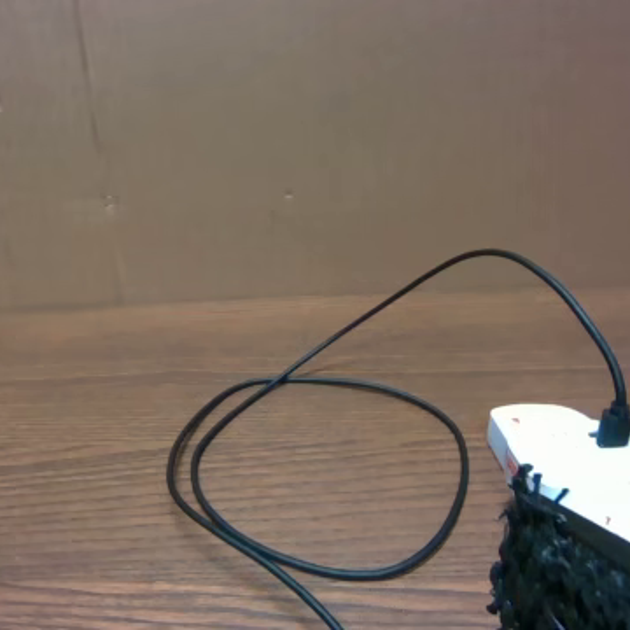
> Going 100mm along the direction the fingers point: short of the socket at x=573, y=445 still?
Yes.
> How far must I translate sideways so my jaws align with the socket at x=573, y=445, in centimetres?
Right by 17.9cm.
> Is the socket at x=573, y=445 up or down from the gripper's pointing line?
Down.
